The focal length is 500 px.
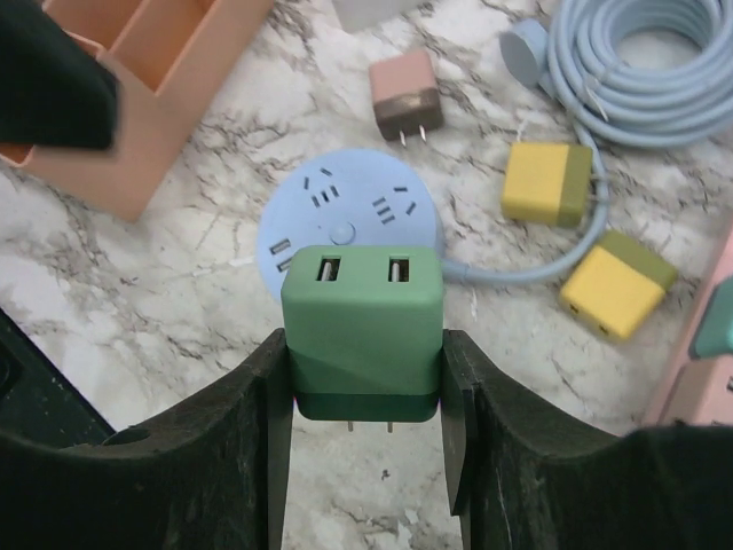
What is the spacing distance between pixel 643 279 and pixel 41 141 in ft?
0.802

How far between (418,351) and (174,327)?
25.2 centimetres

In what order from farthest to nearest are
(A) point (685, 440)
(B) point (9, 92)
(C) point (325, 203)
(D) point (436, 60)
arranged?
1. (D) point (436, 60)
2. (C) point (325, 203)
3. (B) point (9, 92)
4. (A) point (685, 440)

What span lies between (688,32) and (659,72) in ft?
0.202

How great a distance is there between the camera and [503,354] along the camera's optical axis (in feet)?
0.889

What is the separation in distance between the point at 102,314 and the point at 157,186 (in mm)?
98

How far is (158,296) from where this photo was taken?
1.124 feet

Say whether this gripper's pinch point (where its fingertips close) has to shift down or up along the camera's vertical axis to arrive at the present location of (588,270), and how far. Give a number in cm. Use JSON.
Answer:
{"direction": "up", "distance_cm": 2.1}

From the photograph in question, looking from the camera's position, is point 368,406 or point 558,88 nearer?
point 368,406

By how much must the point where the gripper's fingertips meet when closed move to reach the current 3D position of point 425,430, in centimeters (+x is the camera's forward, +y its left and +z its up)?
(12.3, -3.1, -6.6)

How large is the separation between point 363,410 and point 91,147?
9.0 centimetres

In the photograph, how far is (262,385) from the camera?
4.00 inches

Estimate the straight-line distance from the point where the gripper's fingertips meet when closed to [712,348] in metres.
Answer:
0.146

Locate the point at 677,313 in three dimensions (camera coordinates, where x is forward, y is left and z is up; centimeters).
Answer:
(25.2, -16.5, -2.0)

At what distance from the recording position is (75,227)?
1.244 feet

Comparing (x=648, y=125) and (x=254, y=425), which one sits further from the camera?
(x=648, y=125)

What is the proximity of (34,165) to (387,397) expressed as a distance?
26.4 centimetres

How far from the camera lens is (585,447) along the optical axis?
6.2cm

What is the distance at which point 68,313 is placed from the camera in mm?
360

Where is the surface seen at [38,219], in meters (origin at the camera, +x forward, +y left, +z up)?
(0.391, 0.250, 0.042)

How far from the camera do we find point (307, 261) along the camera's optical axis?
0.427 feet

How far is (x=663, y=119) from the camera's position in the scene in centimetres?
25.1

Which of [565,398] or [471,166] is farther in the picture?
[471,166]

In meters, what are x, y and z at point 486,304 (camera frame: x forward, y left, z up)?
(0.281, -0.069, -0.017)

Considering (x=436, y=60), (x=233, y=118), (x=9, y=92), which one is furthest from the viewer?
(x=233, y=118)

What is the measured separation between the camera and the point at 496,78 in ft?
1.040

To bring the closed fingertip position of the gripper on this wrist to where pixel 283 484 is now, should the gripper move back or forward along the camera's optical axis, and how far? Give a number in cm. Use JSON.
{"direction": "back", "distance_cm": 2.7}
